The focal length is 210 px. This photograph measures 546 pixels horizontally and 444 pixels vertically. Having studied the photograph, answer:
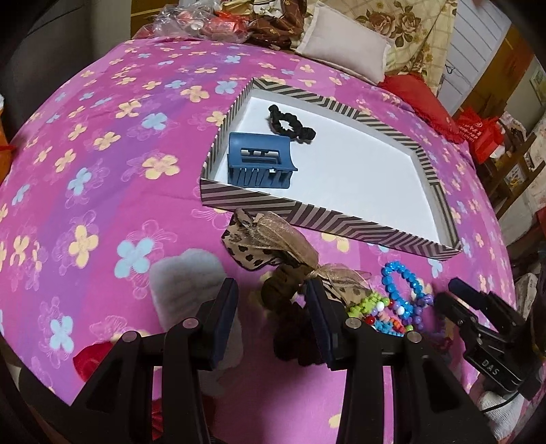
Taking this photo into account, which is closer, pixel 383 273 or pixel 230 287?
pixel 230 287

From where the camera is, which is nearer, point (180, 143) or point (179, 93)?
point (180, 143)

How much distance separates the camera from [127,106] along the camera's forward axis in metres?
0.233

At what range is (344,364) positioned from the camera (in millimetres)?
64

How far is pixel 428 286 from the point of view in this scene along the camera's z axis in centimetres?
20.7

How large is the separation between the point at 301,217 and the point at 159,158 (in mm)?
167

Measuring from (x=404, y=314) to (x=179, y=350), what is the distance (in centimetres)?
20.6

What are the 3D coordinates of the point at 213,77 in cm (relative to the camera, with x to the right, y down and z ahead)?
(-11.7, -29.7, 31.9)

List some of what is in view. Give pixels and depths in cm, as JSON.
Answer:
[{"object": "brown scrunchie", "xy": [290, 294], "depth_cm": 14.2}, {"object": "leopard-print ribbon bow", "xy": [259, 239], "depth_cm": 14.5}]

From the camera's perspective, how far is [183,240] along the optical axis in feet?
0.547

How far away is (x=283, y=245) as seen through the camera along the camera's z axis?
0.469ft

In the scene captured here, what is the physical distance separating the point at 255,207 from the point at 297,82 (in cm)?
33.1

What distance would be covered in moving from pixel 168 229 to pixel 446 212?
0.367 m

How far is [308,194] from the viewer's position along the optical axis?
8.66 inches

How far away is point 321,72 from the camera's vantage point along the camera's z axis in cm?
44.7

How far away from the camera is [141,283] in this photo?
0.141 m

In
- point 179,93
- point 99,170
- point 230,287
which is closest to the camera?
point 230,287

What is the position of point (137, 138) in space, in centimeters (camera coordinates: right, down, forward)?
(-17.1, -11.5, 20.6)
